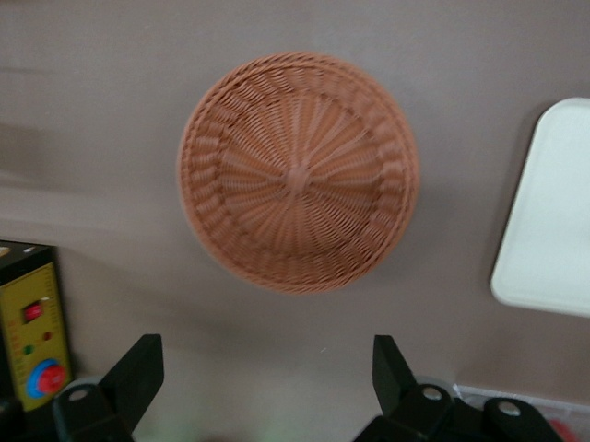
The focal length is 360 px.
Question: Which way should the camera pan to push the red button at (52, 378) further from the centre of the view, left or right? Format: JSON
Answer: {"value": "right"}

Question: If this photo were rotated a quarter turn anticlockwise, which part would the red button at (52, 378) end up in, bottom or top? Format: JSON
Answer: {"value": "bottom"}

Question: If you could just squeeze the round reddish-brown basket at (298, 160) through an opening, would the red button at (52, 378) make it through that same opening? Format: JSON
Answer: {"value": "yes"}

